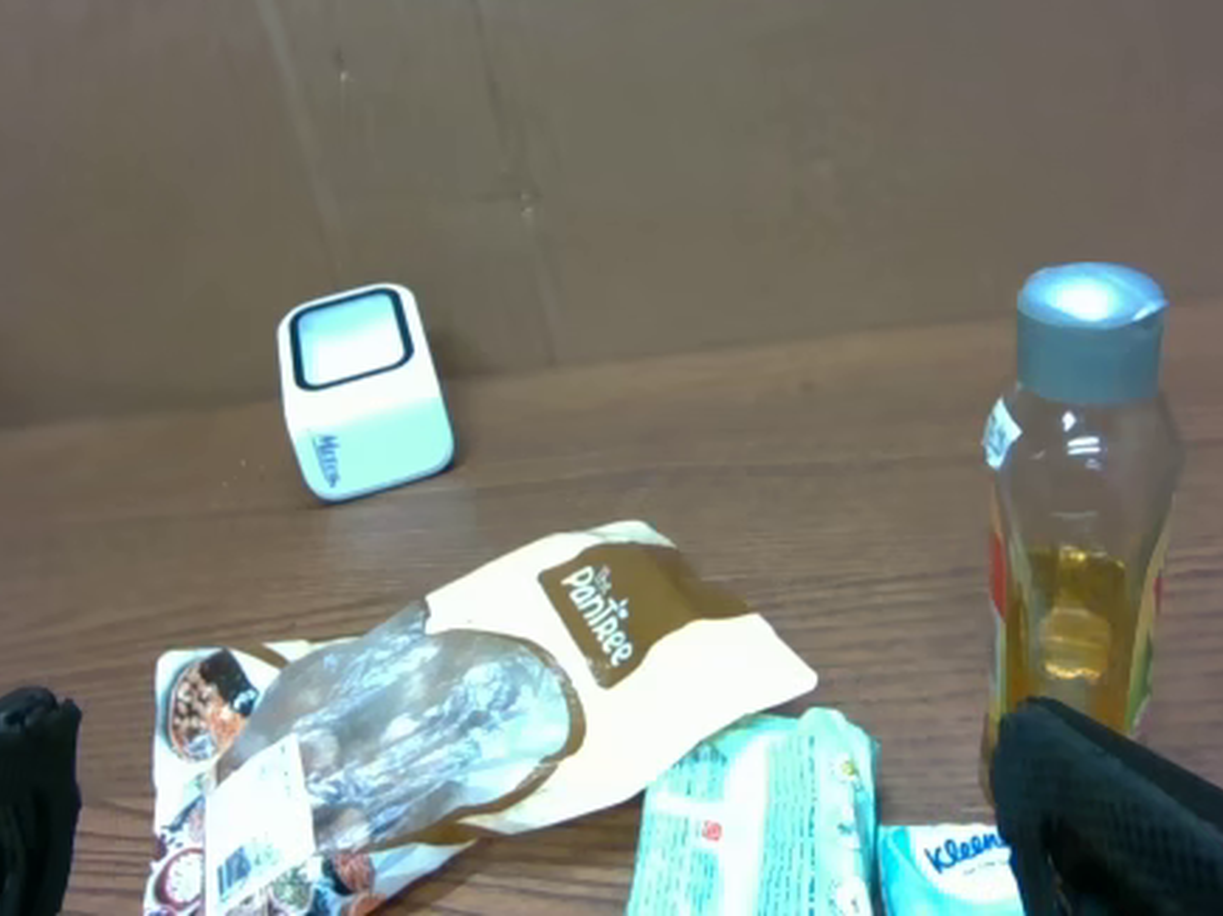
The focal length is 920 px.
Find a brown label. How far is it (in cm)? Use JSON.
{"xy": [626, 593], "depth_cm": 34.8}
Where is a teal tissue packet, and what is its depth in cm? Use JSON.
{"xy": [756, 813], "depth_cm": 26.3}
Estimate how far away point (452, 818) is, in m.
0.288
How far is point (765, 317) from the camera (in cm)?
61.2
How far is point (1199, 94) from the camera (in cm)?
50.0
